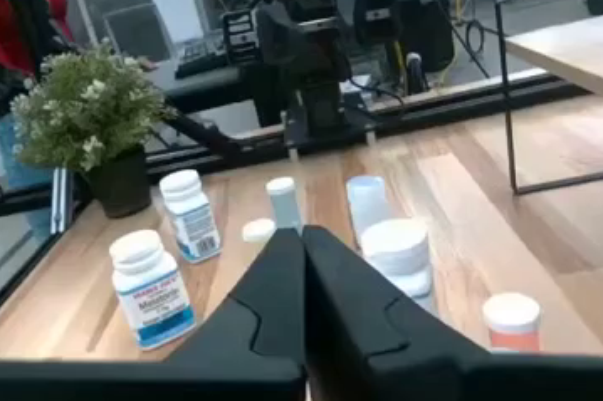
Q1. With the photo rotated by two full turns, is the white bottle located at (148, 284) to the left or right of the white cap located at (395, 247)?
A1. left

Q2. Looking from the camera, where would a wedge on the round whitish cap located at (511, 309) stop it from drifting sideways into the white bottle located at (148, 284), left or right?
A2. left

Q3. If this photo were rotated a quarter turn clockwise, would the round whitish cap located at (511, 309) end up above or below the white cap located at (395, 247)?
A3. below

